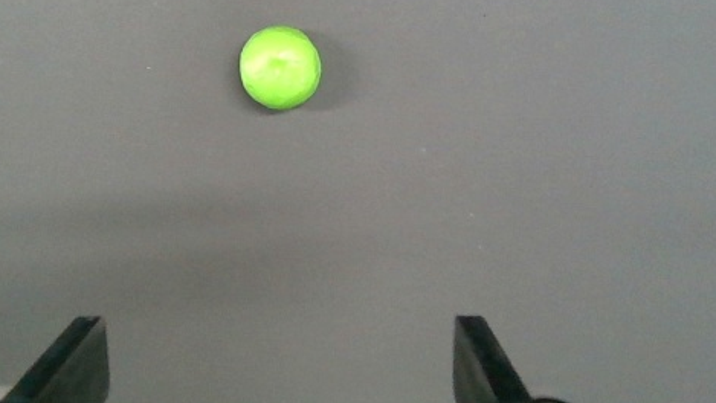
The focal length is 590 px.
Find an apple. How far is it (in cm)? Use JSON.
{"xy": [280, 66], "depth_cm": 52.8}
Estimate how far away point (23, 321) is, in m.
0.665
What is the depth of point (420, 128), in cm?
60.8
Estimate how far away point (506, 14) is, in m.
0.583
